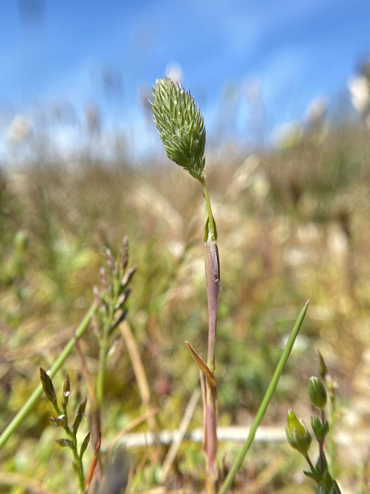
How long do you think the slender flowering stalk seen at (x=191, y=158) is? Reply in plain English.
End to end, the slender flowering stalk seen at (x=191, y=158) spans about 6.0 cm.
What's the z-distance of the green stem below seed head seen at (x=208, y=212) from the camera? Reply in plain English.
The z-distance from the camera to the green stem below seed head seen at (x=208, y=212) is 6.4 cm.
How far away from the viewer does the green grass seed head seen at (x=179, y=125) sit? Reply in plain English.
The green grass seed head seen at (x=179, y=125) has a depth from the camera of 6.5 cm.
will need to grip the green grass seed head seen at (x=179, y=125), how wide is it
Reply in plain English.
The physical width of the green grass seed head seen at (x=179, y=125) comes out to 0.7 cm.
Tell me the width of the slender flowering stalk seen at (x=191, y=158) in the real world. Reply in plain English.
The real-world width of the slender flowering stalk seen at (x=191, y=158) is close to 0.2 cm.
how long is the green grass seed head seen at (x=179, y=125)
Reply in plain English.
End to end, the green grass seed head seen at (x=179, y=125) spans about 1.5 cm.
